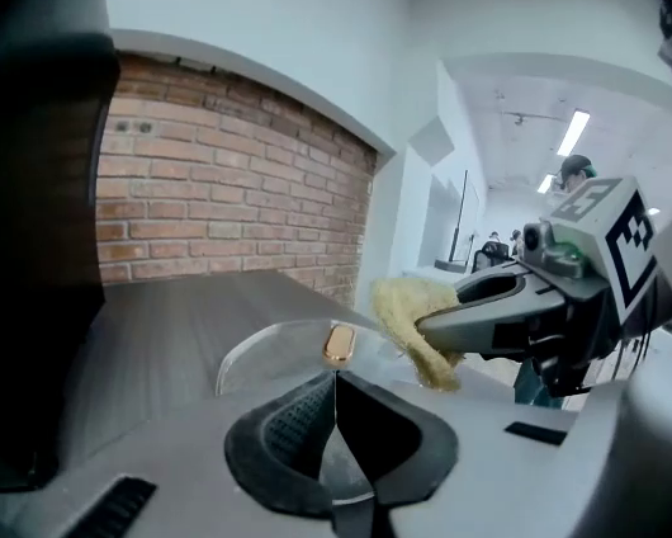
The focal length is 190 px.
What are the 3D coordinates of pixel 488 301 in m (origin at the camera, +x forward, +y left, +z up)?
(0.109, -0.104, -0.021)

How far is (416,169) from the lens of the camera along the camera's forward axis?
3.436 ft

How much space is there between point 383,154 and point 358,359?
3.669 feet

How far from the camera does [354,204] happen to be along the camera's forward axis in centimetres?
102.3

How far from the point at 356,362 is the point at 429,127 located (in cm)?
118.5

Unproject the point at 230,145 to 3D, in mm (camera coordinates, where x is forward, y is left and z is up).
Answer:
(524, 346, 412)

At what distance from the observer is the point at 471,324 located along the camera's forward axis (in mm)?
103

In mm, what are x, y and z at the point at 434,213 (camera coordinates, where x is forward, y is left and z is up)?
(1575, -874, 497)

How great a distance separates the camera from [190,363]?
219 mm

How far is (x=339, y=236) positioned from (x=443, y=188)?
1303mm

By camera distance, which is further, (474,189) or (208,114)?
(474,189)

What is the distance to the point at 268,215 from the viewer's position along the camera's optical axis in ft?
2.277

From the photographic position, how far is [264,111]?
21.99 inches

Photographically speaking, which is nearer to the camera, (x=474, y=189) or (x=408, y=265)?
(x=408, y=265)

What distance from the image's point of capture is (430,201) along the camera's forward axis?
4.805 feet

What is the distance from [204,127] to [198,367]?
2.170 feet

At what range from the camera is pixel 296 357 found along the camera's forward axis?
28.3 centimetres

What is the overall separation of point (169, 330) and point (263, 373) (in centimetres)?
20.8

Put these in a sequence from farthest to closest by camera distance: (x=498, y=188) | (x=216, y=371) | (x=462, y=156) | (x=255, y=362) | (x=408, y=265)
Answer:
(x=498, y=188) → (x=462, y=156) → (x=408, y=265) → (x=255, y=362) → (x=216, y=371)

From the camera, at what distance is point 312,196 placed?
2.673 feet

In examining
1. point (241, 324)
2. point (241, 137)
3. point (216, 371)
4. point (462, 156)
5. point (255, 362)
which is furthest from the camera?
point (462, 156)

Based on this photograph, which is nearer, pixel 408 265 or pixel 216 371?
pixel 216 371

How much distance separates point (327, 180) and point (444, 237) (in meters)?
1.620
